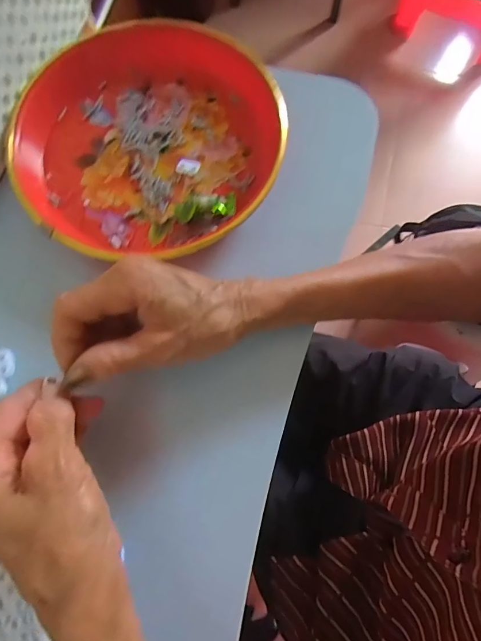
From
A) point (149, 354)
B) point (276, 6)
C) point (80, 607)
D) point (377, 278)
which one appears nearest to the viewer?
point (80, 607)

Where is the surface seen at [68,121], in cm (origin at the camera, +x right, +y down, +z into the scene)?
(-14.8, -17.2, 33.7)

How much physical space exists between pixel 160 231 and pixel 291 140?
18.4 centimetres

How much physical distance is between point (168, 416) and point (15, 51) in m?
0.305

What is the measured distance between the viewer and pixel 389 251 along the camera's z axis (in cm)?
26.7

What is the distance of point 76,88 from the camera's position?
0.339 m

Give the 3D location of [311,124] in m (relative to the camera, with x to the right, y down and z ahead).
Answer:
(0.071, -0.192, 0.377)

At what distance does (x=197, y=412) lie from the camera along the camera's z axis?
0.297 meters

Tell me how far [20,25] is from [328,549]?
1.656ft

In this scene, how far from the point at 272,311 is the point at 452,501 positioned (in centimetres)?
20.6

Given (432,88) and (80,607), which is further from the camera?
(432,88)

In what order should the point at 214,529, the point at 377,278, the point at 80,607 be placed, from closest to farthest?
1. the point at 80,607
2. the point at 377,278
3. the point at 214,529

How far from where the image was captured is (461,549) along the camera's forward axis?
0.768 feet

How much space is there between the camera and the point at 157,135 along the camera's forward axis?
0.332 metres

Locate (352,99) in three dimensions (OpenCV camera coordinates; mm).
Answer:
(102, -201, 347)

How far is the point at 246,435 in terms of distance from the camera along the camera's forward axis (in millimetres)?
305

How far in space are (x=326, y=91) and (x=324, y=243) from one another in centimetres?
16.9

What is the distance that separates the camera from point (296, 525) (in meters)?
0.414

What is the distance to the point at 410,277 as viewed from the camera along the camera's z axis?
25.5cm

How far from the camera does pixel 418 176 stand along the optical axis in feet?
5.692

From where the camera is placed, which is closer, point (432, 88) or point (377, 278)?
point (377, 278)

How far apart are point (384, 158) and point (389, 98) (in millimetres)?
303

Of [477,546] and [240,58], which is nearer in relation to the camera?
[477,546]
